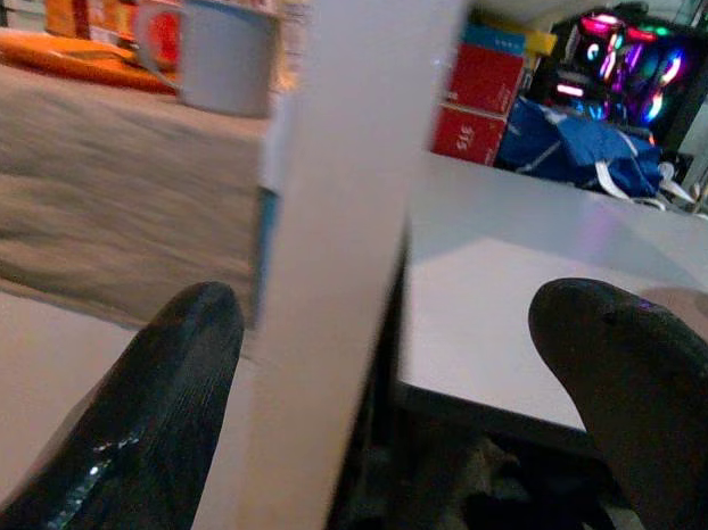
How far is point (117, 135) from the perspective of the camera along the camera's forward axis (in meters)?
0.339

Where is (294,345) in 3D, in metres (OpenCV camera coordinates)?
(-0.050, 0.068, 0.391)

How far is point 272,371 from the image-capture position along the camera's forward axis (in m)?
0.409

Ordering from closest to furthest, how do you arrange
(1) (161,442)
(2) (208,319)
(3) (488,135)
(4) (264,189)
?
(1) (161,442), (2) (208,319), (4) (264,189), (3) (488,135)

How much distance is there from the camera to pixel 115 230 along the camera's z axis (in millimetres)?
374

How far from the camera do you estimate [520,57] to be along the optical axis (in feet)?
2.665

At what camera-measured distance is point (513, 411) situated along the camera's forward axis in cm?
26.8

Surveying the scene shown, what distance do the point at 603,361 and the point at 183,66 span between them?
37.3 cm

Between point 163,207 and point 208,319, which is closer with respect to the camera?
point 208,319

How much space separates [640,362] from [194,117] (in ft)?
1.064

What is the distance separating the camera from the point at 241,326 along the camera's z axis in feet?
0.335

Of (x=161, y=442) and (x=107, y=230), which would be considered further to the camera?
(x=107, y=230)

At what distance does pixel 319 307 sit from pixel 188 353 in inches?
11.69

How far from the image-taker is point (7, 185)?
371 mm

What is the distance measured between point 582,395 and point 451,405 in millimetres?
198

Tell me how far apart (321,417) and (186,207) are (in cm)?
21.8

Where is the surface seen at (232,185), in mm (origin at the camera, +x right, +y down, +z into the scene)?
(-88, -58, 337)

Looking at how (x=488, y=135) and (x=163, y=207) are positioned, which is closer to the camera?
(x=163, y=207)

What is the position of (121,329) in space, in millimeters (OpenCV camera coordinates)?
(-216, 60, 428)

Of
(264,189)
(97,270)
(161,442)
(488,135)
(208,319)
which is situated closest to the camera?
(161,442)

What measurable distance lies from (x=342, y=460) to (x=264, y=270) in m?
0.204

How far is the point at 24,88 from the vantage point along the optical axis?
0.337 meters

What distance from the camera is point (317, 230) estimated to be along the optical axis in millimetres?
338
